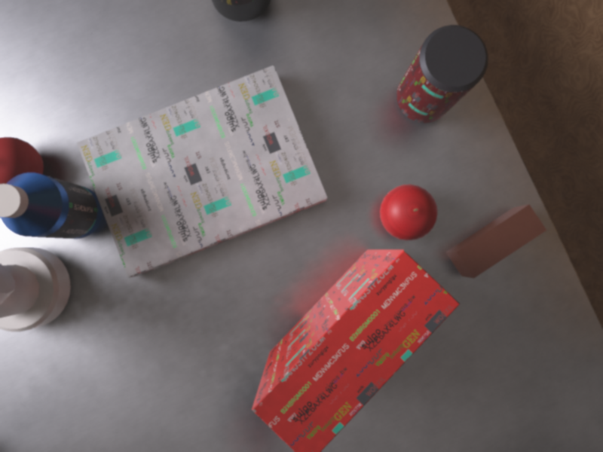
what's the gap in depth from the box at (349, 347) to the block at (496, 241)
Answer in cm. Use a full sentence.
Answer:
The camera's distance to the block at (496, 241) is greater than its distance to the box at (349, 347) by 16.9 centimeters.
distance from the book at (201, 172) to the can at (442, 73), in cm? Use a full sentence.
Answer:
The can at (442, 73) lies at a distance from the book at (201, 172) of about 27.6 centimeters.
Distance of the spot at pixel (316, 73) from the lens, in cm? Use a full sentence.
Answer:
From where the picture was taken, the spot at pixel (316, 73) is about 58.4 centimeters away.
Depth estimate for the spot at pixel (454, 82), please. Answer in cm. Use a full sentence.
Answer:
The distance from the camera to the spot at pixel (454, 82) comes out to 45.9 centimeters.
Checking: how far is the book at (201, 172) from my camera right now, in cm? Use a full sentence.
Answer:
The distance from the camera to the book at (201, 172) comes out to 54.8 centimeters.
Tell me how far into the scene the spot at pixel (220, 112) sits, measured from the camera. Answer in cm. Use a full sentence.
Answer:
The distance from the camera to the spot at pixel (220, 112) comes out to 55.1 centimeters.
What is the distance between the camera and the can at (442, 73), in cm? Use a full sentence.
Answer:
The depth of the can at (442, 73) is 45.9 centimeters.
